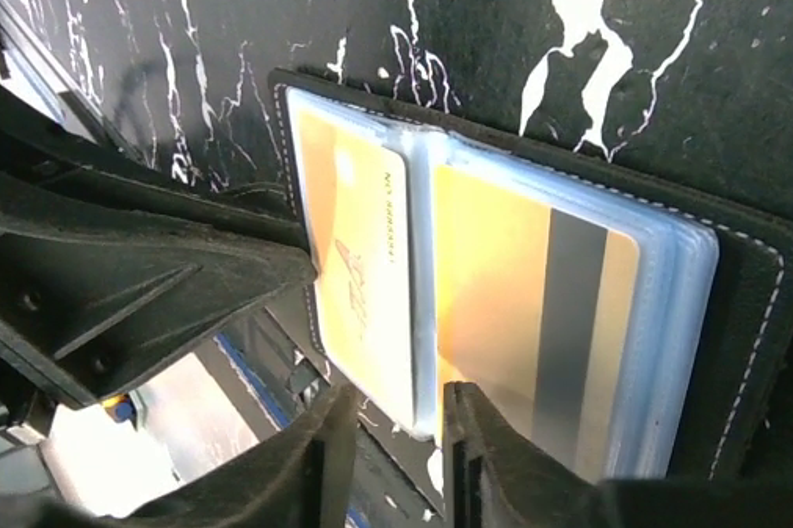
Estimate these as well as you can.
Q: the gold credit card at (533, 279) less than 10 cm from the end effector fingertips
Answer yes or no.
A: yes
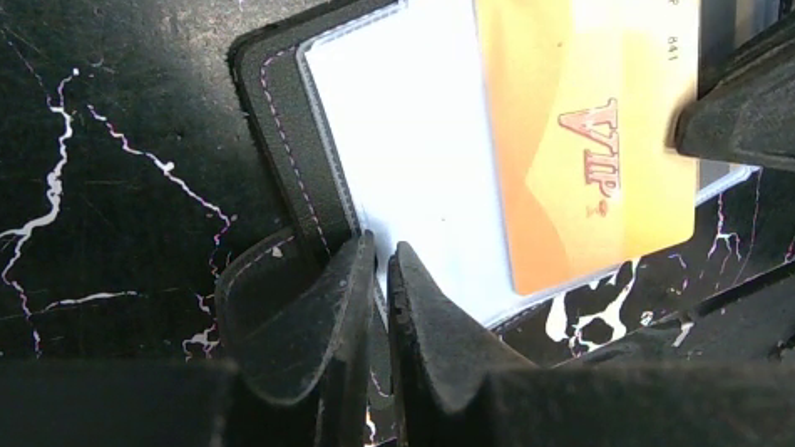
Q: the gold-orange credit card at (589, 41) less than 15 cm from the end effector fingertips
Answer yes or no.
A: yes
